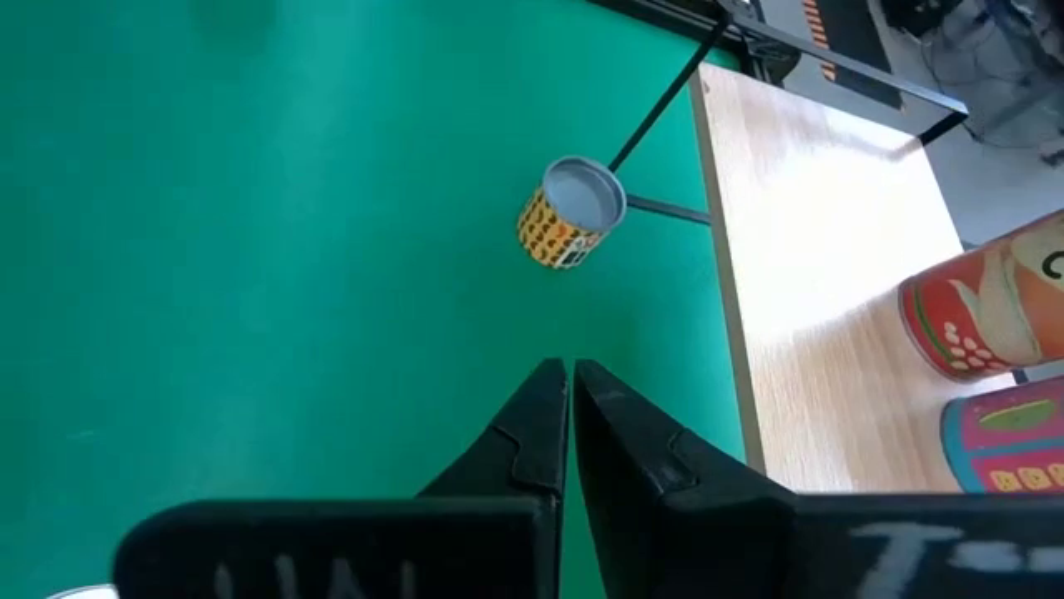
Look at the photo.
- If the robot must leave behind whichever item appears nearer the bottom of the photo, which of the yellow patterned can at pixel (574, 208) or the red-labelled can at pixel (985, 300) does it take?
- The yellow patterned can.
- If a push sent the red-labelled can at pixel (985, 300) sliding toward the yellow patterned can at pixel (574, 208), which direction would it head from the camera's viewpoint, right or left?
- Left.
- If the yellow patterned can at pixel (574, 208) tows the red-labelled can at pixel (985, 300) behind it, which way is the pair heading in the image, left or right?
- Left.
